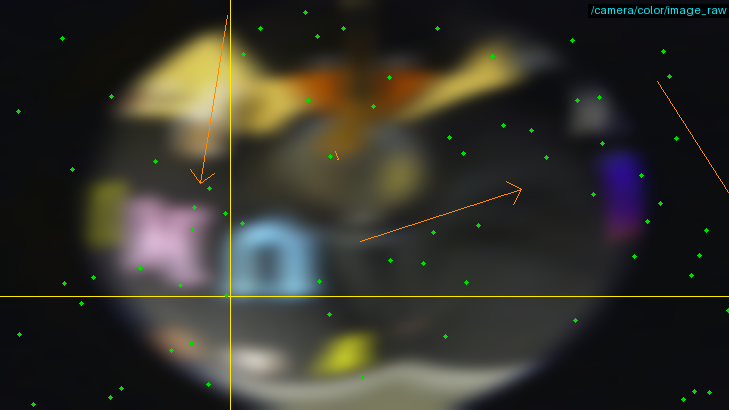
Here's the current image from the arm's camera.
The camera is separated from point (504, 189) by 0.675 metres.
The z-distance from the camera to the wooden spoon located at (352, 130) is 0.111 metres.
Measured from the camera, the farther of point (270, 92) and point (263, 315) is point (263, 315).
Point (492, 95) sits 0.657 metres from the camera.
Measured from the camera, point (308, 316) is 0.522 metres away.
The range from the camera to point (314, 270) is 0.597 metres.
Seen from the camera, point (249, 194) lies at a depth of 0.534 metres.
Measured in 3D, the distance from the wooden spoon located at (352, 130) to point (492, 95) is 1.102 metres.
